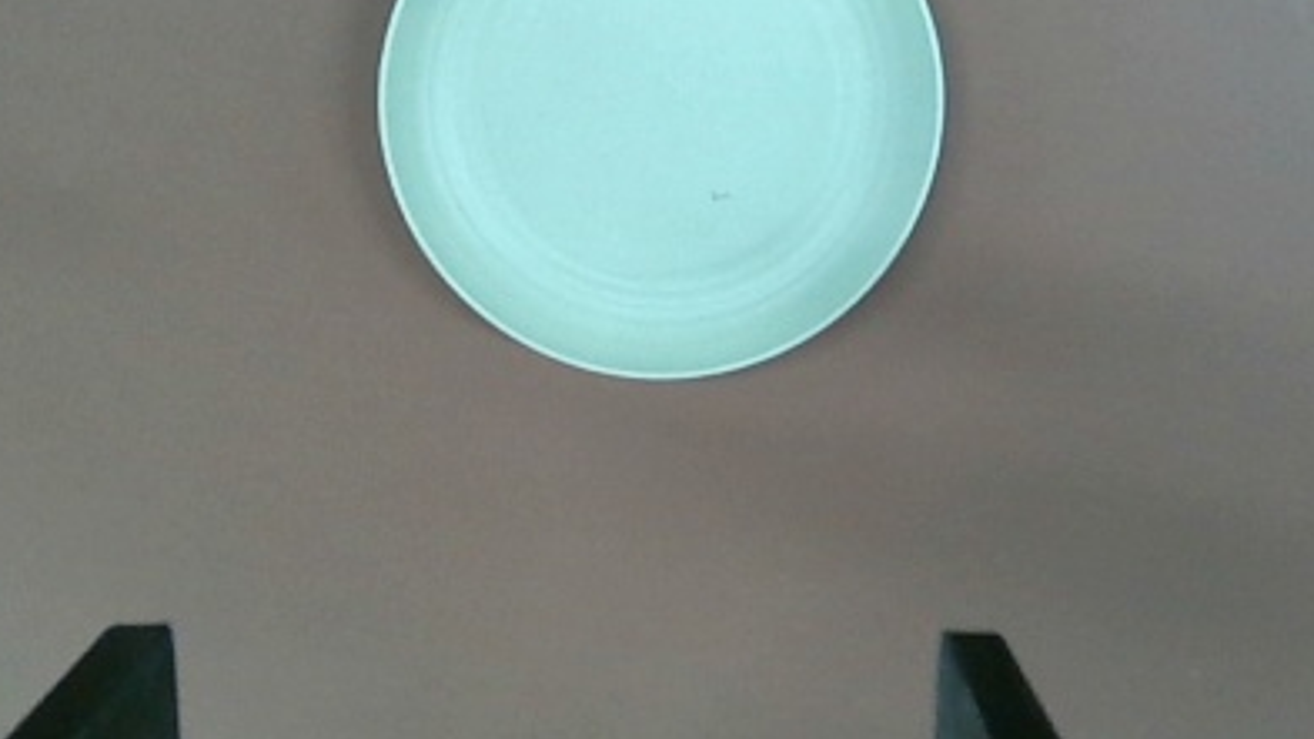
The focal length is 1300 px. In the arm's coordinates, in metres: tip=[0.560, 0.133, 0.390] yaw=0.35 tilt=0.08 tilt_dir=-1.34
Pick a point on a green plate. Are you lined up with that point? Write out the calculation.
Green plate: pixel (660, 101)
Going straight down, the gripper lands at: (627, 158)
Gap right in the image ≈ 0.014 m
Gap up in the image ≈ 0.023 m
Image right, in the arm's axes = (cos(yaw), sin(yaw)) = (cos(0.35), sin(0.35)) = (0.939, 0.343)
Image up, in the arm's axes = (-sin(yaw), cos(yaw)) = (-0.343, 0.939)
Move = gap right · image right + gap up · image up = 0.014 · (0.939, 0.343) + 0.023 · (-0.343, 0.939) = (0.005, 0.026) m
Target = tip + move = (0.560, 0.133) + (0.005, 0.026) = (0.565, 0.159) m
Distance to move = √(0.005² + 0.026²) = 0.026 m
Lined up (within 0.02 m)? 0.026 ≥ 0.02, so no
